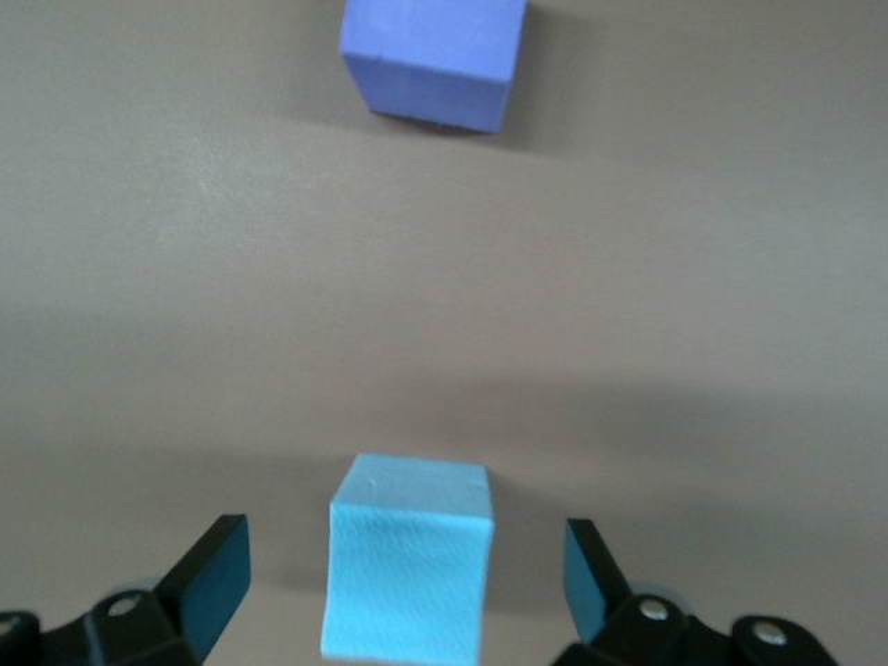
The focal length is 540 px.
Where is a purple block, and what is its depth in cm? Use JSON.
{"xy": [433, 58], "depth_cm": 17.9}
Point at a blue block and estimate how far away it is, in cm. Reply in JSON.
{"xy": [407, 577], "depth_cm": 19.4}
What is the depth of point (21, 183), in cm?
24.1
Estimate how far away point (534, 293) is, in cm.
24.5
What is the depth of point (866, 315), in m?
0.245
